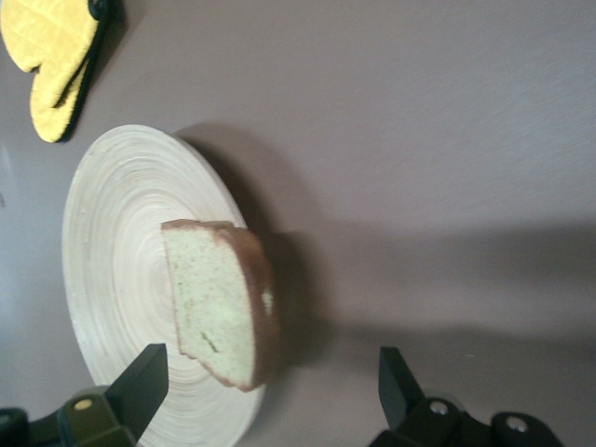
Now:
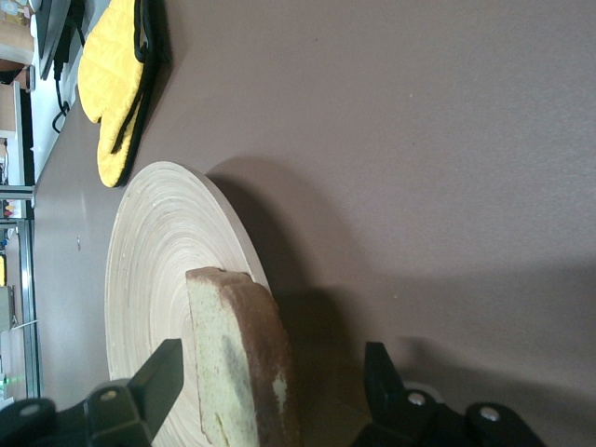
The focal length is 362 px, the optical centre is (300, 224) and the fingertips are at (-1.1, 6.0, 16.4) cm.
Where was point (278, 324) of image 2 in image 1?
[263, 256]
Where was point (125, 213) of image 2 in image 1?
[86, 170]
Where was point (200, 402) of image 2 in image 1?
[179, 330]
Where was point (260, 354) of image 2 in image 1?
[254, 276]
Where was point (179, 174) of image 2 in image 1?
[154, 137]
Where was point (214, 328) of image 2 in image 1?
[204, 264]
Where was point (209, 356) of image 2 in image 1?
[195, 288]
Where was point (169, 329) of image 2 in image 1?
[136, 277]
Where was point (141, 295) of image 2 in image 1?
[103, 248]
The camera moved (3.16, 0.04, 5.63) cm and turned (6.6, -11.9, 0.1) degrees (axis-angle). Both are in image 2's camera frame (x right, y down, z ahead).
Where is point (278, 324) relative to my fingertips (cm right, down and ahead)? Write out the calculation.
Same point in image 1: (263, 256)
Lens distortion: small
Without the rotation = (263, 256) rotated by (-6.6, 11.9, -0.1) degrees = (339, 299)
Shift in x = 339 - 278 = 61 px
Pixels from centre = 339 - 300 = 39 px
Depth = (focal length * move right - pixels from centre * move ahead) / shift = (362 * 3.16 - 39 * 5.63) / 61 = (1143.92 - 219.57) / 61 = 924.35 / 61 = 15.2 cm
Right of the camera = (x - centre x) * depth / focal length = (278 - 300) * 15.2 / 362 = -0.9 cm
Down from the camera = (y - centre y) * depth / focal length = (324 - 224) * 15.2 / 362 = 4.2 cm
Offset = (right, down, depth) - fingertips = (-0.9, 4.2, 15.2) - (-1.1, 6.0, 16.4) = (0.2, -1.8, -1.2) cm
Between the fingers? no
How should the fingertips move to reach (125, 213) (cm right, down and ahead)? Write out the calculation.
Same point in image 1: (86, 170)
Lens distortion: small
Without the rotation = (86, 170) rotated by (-6.6, 11.9, -0.1) degrees = (179, 215)
Shift in x = 179 - 125 = 54 px
Pixels from centre = 179 - 300 = -121 px
Depth = (focal length * move right - pixels from centre * move ahead) / shift = (362 * 3.16 - (-121) * 5.63) / 54 = (1143.92 - (-681.23)) / 54 = 1825.15 / 54 = 33.8 cm
Right of the camera = (x - centre x) * depth / focal length = (125 - 300) * 33.8 / 362 = -16.3 cm
Down from the camera = (y - centre y) * depth / focal length = (213 - 224) * 33.8 / 362 = -1.0 cm
Offset = (right, down, depth) - fingertips = (-16.3, -1.0, 33.8) - (-1.1, 6.0, 16.4) = (-15.2, -7.0, 17.4) cm
Between the fingers? no
